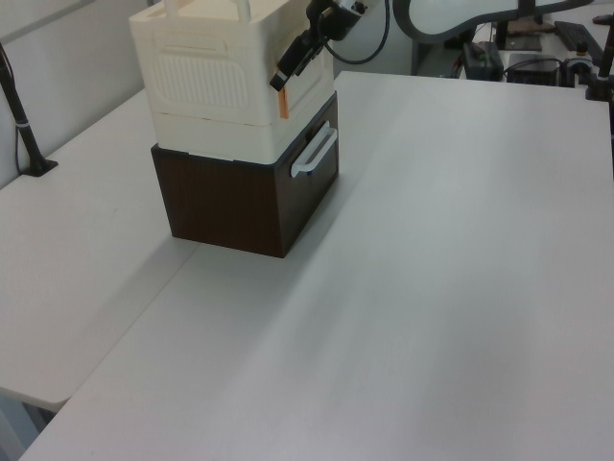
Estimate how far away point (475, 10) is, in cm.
74.4
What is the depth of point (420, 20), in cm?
75.2
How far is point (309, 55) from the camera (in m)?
0.920
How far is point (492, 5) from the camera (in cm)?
73.9
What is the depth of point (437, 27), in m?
0.756
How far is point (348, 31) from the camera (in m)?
0.900
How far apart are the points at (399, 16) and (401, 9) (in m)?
0.013
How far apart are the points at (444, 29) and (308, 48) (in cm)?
21.3
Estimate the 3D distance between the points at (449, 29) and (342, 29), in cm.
18.6
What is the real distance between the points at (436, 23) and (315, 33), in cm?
21.0
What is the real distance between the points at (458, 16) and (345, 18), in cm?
18.7
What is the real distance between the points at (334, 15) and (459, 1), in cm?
20.2
